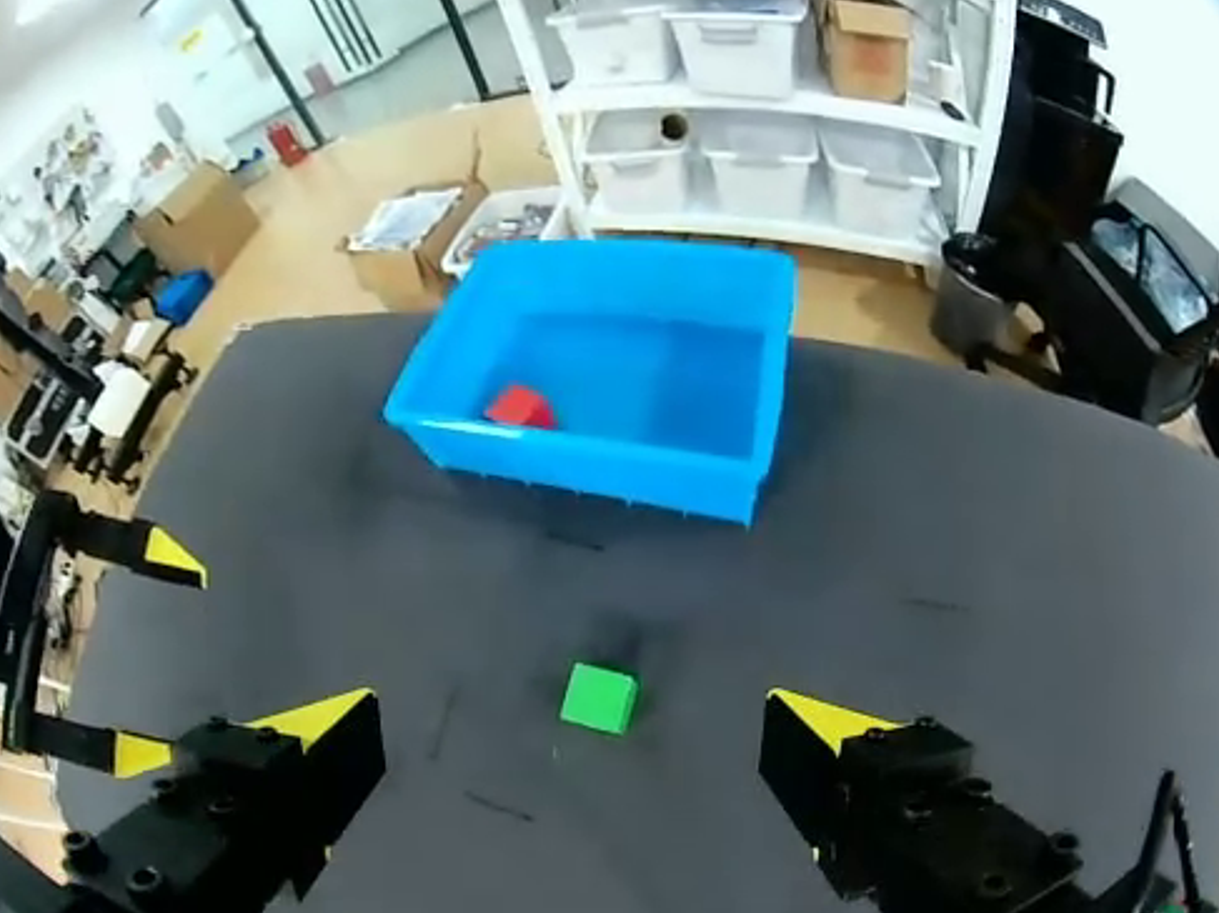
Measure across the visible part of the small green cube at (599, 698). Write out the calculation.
Physical size ≈ 3.3 cm
Edges: (566, 689), (631, 708)
Apparent size = √((631 - 566)² + (708 - 689)²) = 68 px
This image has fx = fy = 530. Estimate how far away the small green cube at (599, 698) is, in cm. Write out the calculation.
Depth = focal length · physical size / apparent size = 530 · 3.3 / 68 = 25.7 cm
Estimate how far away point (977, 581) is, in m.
0.246
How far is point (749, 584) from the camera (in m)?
0.281
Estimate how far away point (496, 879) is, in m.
0.237
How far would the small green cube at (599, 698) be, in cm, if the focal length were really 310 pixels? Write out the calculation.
Depth = focal length · physical size / apparent size = 310 · 3.3 / 68 = 15.0 cm
